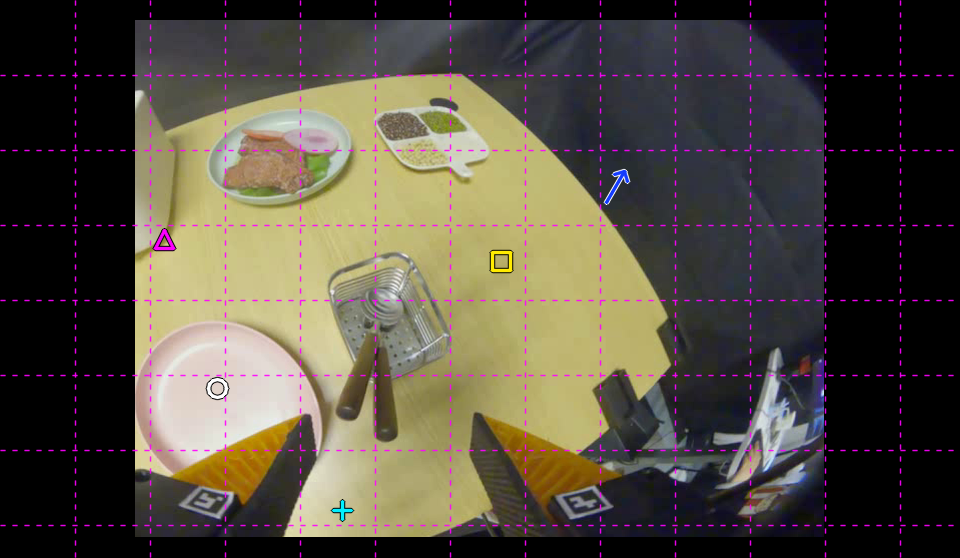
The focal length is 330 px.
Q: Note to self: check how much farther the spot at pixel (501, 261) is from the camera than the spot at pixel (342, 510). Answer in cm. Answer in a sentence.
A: The additional distance from the camera to the spot at pixel (501, 261), beyond the spot at pixel (342, 510), is 20.5 cm.
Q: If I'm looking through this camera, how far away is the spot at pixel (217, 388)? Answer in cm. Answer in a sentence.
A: The distance between the lens and the spot at pixel (217, 388) is 22.6 cm.
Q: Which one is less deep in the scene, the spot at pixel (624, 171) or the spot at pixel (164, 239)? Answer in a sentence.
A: From the camera's viewpoint, the closer of the spot at pixel (624, 171) and the spot at pixel (164, 239) is the spot at pixel (164, 239).
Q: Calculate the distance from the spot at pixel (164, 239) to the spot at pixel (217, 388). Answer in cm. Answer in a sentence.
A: The segment joining the spot at pixel (164, 239) and the spot at pixel (217, 388) has a length of 23.0 cm.
